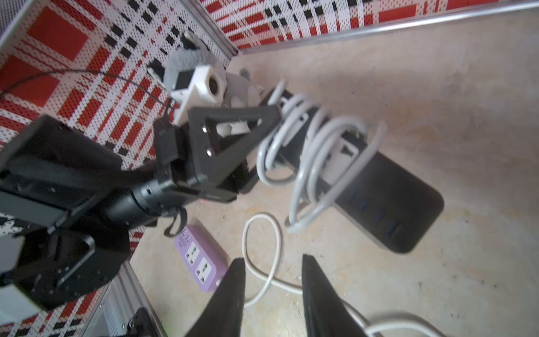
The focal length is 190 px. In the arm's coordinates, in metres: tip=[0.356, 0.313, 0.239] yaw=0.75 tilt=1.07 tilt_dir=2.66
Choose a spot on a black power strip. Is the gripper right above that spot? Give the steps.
Black power strip: at (387, 198)
Going straight down, the gripper lands at: (356, 278)
Gap right in the image ≈ 0.059 m
Gap up in the image ≈ 0.044 m
Image right, in the arm's axes = (cos(yaw), sin(yaw)) = (cos(0.75), sin(0.75)) = (0.732, 0.682)
Image up, in the arm's axes = (-sin(yaw), cos(yaw)) = (-0.682, 0.732)
Move = gap right × image right + gap up × image up = 0.059 × (0.732, 0.682) + 0.044 × (-0.682, 0.732) = (0.013, 0.072) m
New position = tip + move = (0.356, 0.313) + (0.013, 0.072) = (0.369, 0.385) m
Distance to move = √(0.013² + 0.072²) = 0.073 m
Lined up (within 0.02 m)? 0.073 ≥ 0.02, so no
